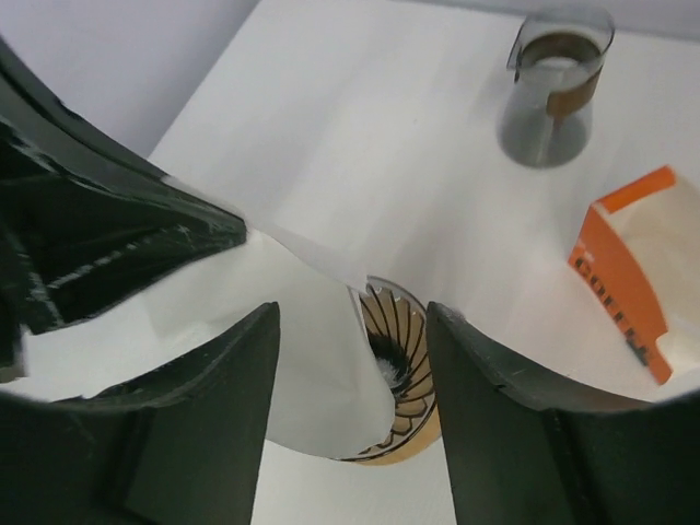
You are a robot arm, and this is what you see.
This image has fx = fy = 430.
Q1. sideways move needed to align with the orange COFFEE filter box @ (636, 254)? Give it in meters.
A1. 0.182 right

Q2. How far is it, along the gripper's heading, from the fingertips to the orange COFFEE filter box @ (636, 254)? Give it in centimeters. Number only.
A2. 9.5

